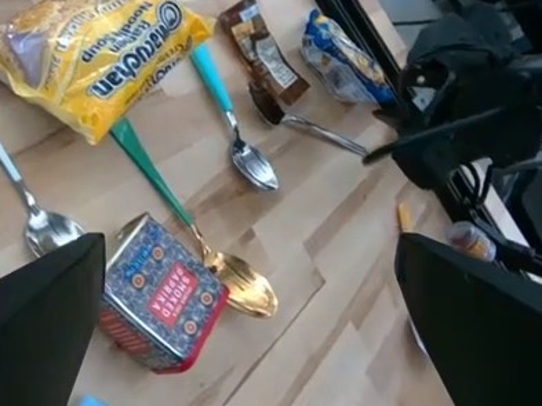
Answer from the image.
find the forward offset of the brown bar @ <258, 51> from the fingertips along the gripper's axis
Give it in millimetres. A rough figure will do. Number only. 387
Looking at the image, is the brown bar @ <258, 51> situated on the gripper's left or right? right
